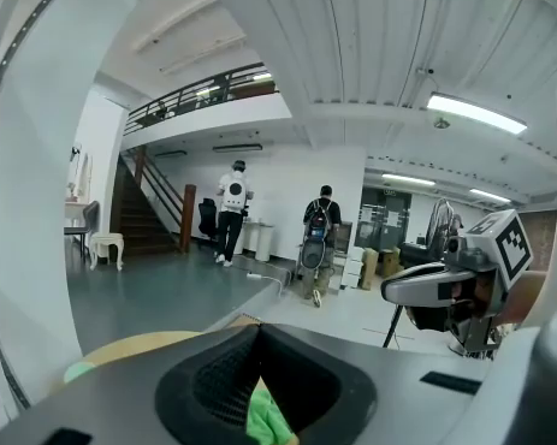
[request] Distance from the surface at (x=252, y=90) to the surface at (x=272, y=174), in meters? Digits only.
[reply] 1.72
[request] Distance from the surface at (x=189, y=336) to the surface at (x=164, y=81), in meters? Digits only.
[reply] 7.71
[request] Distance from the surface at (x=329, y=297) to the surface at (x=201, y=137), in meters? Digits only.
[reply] 4.28
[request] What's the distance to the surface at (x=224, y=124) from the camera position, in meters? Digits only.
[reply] 2.88
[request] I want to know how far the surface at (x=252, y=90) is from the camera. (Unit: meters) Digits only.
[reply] 2.98
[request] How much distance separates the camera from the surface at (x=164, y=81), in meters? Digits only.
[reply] 4.74
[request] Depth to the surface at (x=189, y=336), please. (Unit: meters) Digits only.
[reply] 0.47
